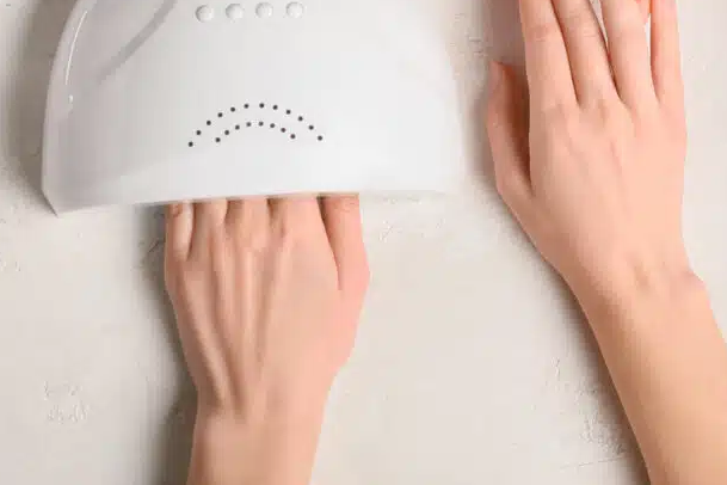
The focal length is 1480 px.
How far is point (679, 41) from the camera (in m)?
0.767
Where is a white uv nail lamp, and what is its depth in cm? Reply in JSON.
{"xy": [248, 62], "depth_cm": 65.3}
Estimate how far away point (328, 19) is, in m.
0.667
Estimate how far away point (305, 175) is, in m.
0.650
